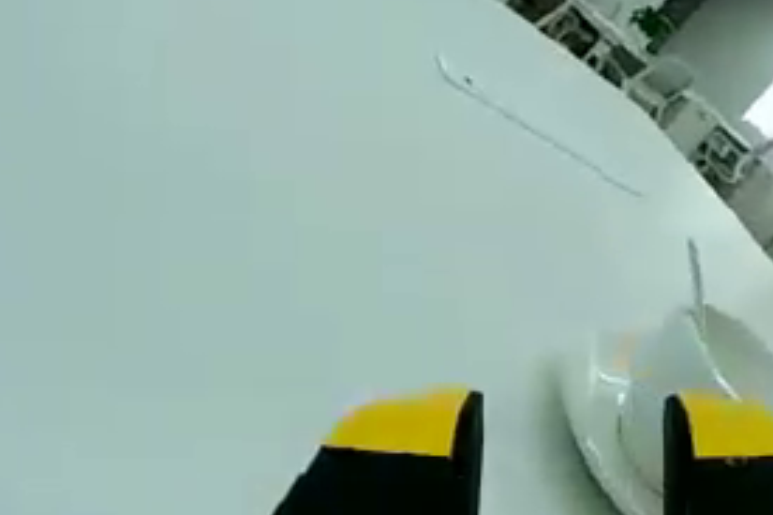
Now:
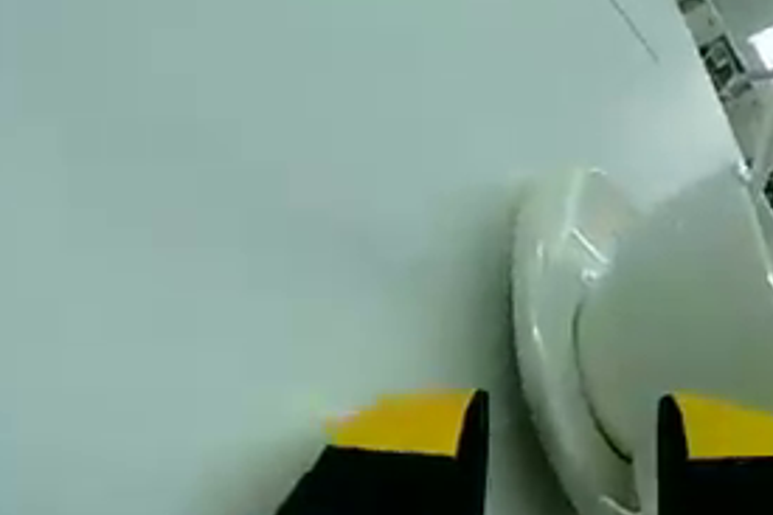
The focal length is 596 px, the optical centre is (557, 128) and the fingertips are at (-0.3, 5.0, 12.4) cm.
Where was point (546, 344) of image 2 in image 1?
[598, 446]
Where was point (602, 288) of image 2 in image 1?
[630, 402]
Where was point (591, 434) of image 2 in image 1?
[642, 490]
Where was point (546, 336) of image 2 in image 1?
[598, 442]
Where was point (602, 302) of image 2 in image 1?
[632, 412]
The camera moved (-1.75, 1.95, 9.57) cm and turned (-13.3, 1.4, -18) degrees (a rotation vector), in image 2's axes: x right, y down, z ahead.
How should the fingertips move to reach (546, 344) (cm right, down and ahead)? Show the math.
Same point in image 1: (598, 446)
Lens distortion: too large to triangulate
Depth by eye ≈ 13.7 cm
Right of the camera ≈ -0.3 cm
Down from the camera ≈ 5.2 cm
Offset = (right, down, depth) − fingertips = (-0.3, 5.2, 13.7) − (-0.3, 5.0, 12.4) = (0.0, 0.2, 1.3) cm
Between the fingers? maybe
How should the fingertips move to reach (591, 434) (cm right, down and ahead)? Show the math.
Same point in image 1: (642, 490)
Lens distortion: too large to triangulate
Depth by eye ≈ 13.4 cm
Right of the camera ≈ 0.8 cm
Down from the camera ≈ 7.6 cm
Offset = (right, down, depth) − fingertips = (0.8, 7.6, 13.4) − (-0.3, 5.0, 12.4) = (1.1, 2.6, 1.0) cm
Between the fingers? no
